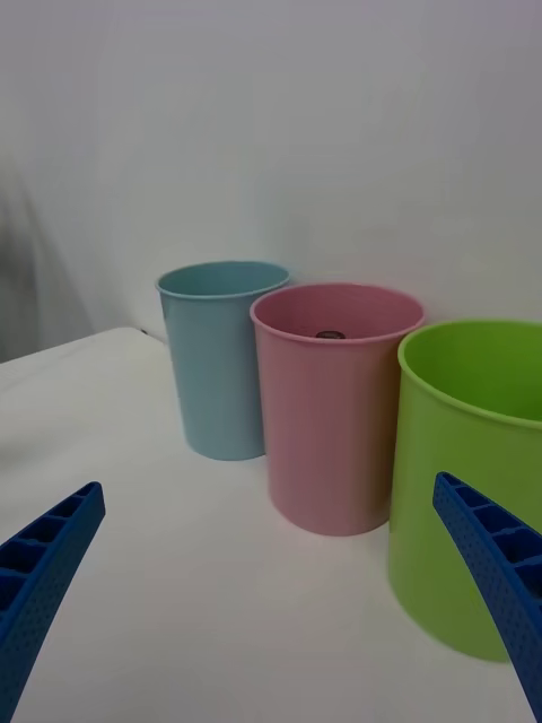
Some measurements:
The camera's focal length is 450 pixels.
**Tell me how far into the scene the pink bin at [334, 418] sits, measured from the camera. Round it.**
0.39 m

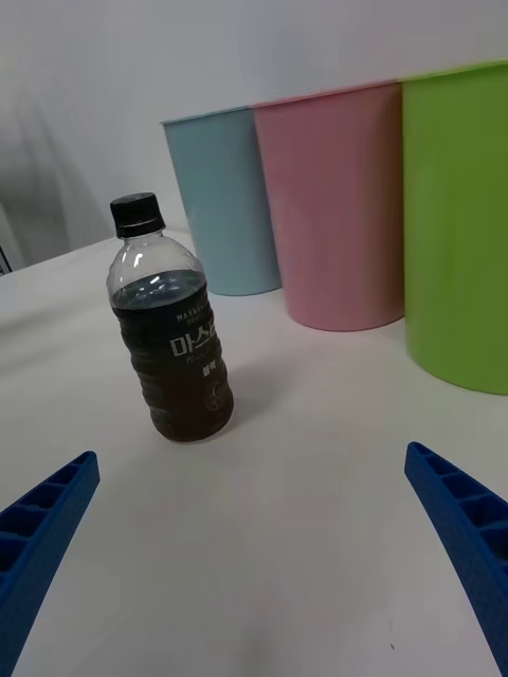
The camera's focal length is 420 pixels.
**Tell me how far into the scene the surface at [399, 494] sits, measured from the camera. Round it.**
0.26 m

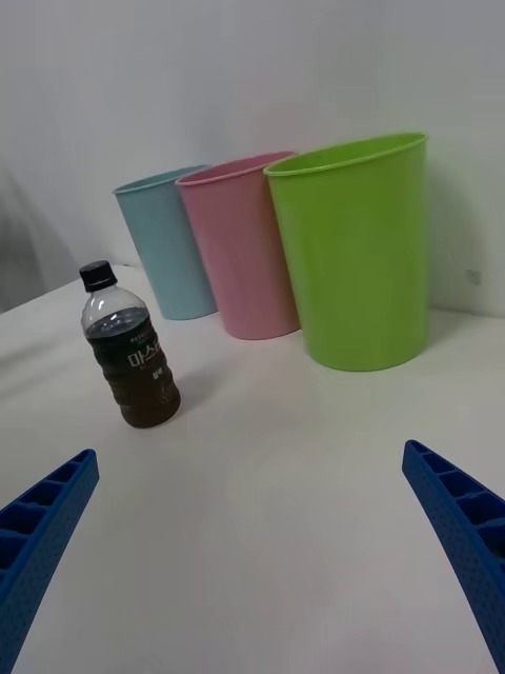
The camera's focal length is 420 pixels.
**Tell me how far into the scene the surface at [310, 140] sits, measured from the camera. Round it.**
0.55 m

